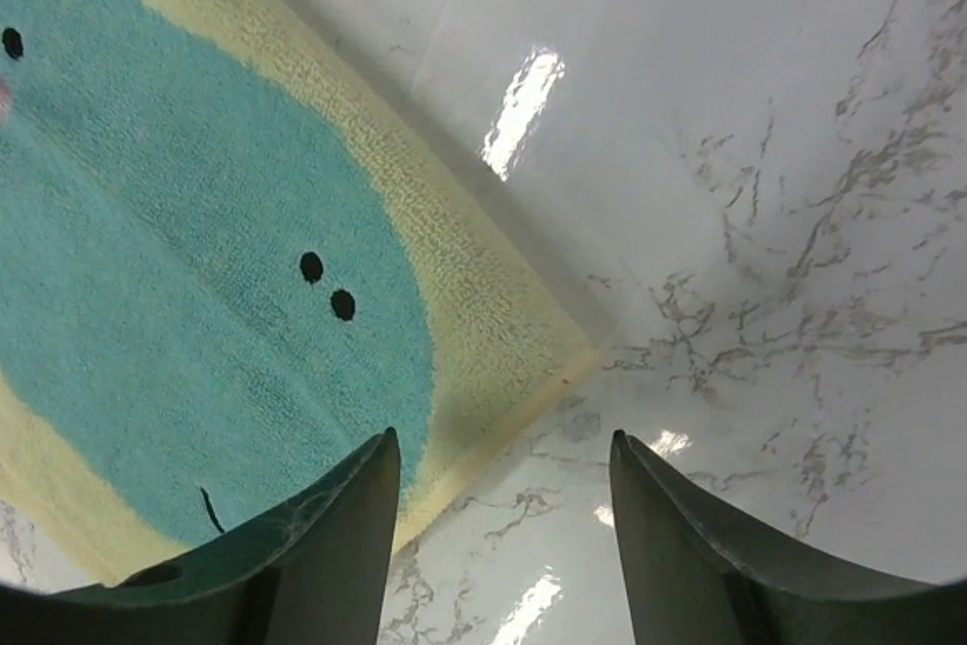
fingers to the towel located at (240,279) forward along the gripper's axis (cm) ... 6.2
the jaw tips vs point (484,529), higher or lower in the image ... higher
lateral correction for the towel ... left
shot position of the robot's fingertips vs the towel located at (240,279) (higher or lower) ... lower
